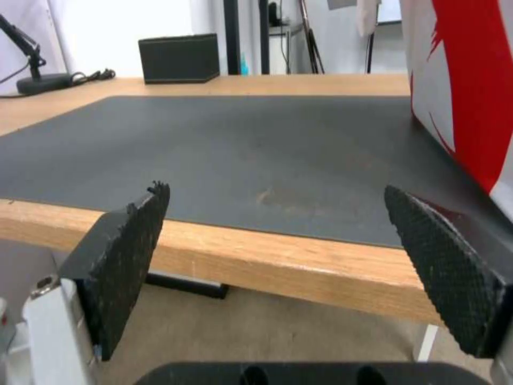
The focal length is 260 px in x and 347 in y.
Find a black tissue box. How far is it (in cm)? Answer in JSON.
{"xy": [180, 59], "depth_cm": 73.5}
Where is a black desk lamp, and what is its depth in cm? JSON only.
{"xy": [40, 83], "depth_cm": 78.1}
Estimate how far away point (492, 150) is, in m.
0.223
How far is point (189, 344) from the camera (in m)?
1.083
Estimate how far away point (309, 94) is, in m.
0.589
